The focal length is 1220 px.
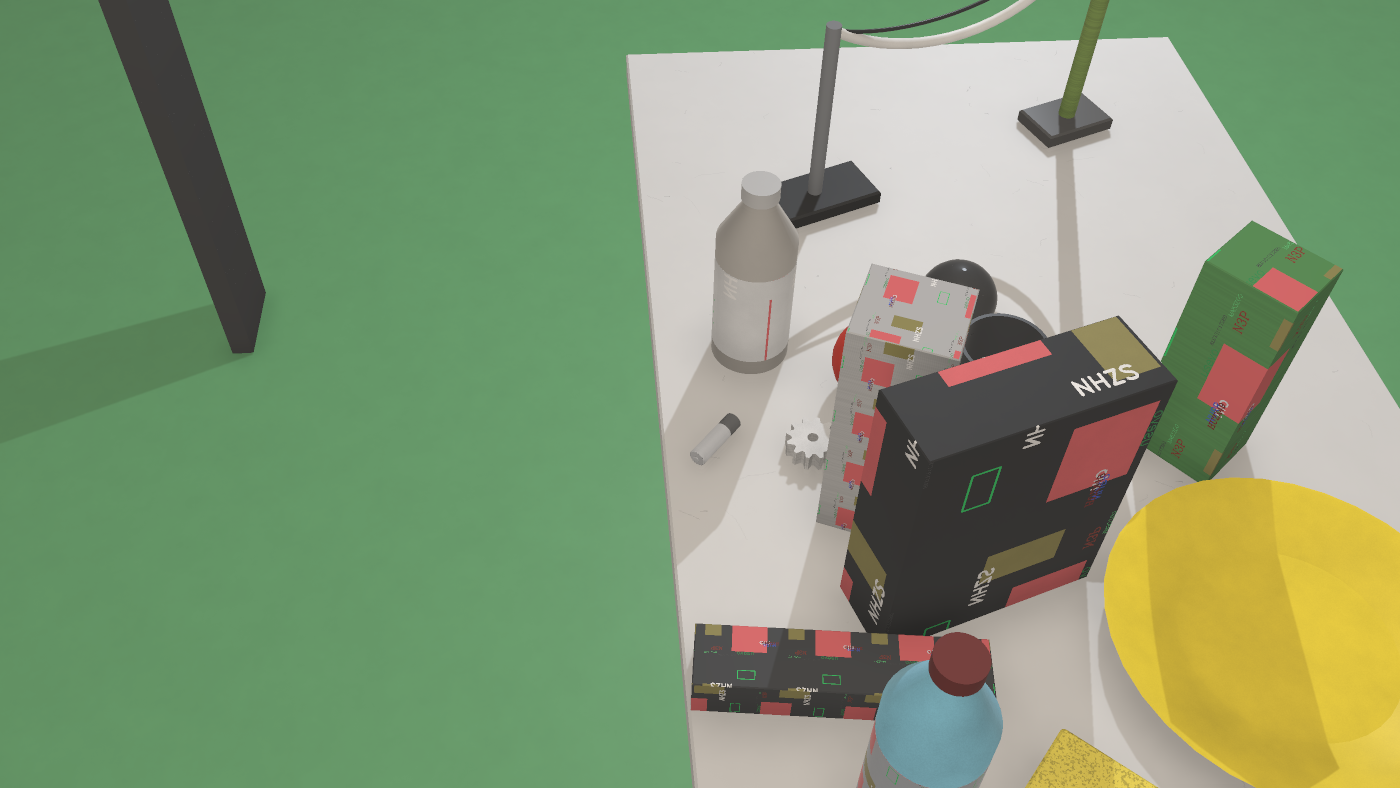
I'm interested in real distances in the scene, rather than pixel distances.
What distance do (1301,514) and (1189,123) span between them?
519 mm

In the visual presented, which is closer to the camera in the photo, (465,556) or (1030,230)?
(1030,230)

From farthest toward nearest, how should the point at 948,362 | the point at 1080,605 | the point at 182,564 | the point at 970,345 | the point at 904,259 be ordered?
the point at 182,564, the point at 904,259, the point at 970,345, the point at 1080,605, the point at 948,362

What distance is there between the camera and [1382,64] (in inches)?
116.58

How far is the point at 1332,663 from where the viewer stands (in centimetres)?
85.5

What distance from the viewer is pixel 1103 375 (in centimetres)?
74.2

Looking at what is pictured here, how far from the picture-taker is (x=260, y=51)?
2890mm

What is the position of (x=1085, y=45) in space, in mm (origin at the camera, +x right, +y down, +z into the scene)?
(376, -340, 1195)

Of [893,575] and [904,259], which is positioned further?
[904,259]

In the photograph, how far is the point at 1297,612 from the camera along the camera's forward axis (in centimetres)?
88.2

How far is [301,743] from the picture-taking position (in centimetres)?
174.3

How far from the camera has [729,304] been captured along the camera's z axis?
3.214 feet

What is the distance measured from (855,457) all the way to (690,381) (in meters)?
0.208

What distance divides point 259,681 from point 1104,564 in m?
1.339

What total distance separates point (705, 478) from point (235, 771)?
110.2cm

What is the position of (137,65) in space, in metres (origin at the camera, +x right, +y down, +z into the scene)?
(-0.819, -0.479, 1.784)

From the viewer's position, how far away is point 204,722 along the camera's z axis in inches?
69.32
